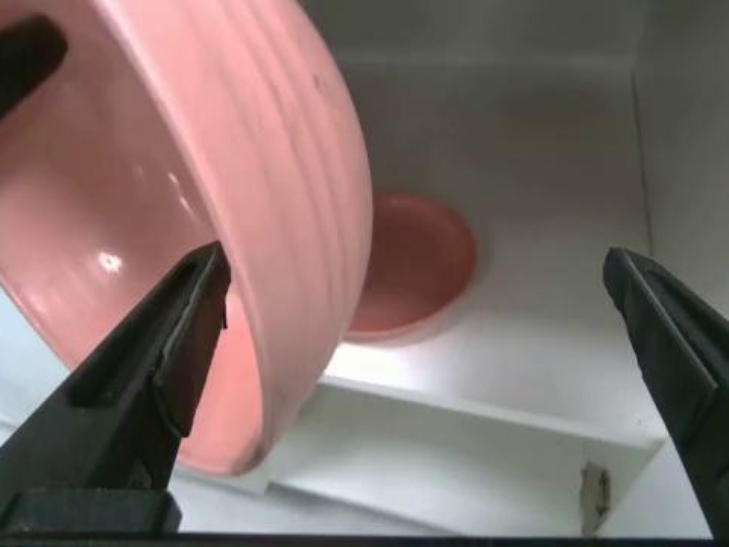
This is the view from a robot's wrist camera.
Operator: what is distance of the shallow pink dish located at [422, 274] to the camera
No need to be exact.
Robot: It's 423 mm away.
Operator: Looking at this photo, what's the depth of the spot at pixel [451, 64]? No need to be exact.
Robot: Around 647 mm.
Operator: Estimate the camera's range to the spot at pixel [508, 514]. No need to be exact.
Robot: Estimated at 536 mm.
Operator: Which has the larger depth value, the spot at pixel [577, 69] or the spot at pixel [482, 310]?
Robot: I'd go with the spot at pixel [577, 69].
